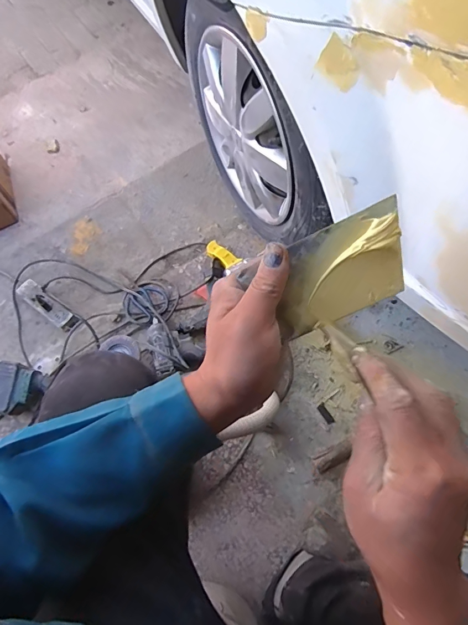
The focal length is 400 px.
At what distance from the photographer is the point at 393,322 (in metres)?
0.947

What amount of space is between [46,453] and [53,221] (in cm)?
96.0

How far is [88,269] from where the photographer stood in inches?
41.45

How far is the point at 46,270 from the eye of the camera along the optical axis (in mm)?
1056

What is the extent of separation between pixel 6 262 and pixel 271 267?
1.051m

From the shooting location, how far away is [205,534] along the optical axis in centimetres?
81.0

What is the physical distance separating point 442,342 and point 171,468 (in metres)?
0.782

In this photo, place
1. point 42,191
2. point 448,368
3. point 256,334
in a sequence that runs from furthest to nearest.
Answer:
point 42,191 → point 448,368 → point 256,334

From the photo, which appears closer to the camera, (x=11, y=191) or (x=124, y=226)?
(x=124, y=226)

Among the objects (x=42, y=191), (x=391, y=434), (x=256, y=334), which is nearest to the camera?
(x=391, y=434)

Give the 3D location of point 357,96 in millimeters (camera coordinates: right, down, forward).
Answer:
(132, -230, 425)

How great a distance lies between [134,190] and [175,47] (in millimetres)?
381

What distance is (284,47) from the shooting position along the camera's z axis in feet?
1.502

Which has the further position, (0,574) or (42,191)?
(42,191)

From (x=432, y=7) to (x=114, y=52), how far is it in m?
1.672

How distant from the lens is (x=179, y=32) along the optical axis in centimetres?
84.9

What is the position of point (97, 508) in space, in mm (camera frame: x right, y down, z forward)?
(-112, 160, 326)

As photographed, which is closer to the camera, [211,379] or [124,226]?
[211,379]

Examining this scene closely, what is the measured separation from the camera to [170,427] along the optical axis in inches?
12.80

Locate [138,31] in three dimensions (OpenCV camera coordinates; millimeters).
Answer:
(-405, -1182, 1680)

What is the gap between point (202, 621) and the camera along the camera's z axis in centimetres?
40.1

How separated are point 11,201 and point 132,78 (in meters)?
0.696

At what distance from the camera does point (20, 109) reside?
4.950 ft
